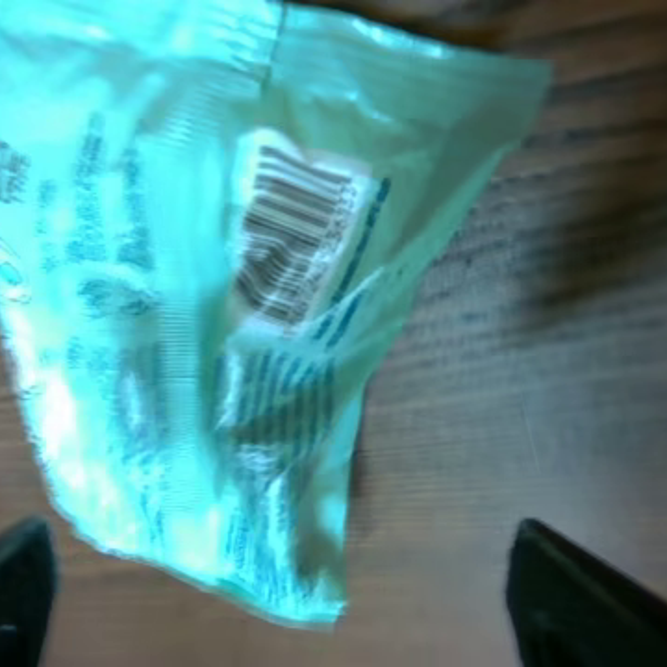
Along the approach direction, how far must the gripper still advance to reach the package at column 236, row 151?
about 0.5 inches
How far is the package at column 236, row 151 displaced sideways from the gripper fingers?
0.2 inches left
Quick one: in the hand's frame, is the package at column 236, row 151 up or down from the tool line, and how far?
2.3 inches up
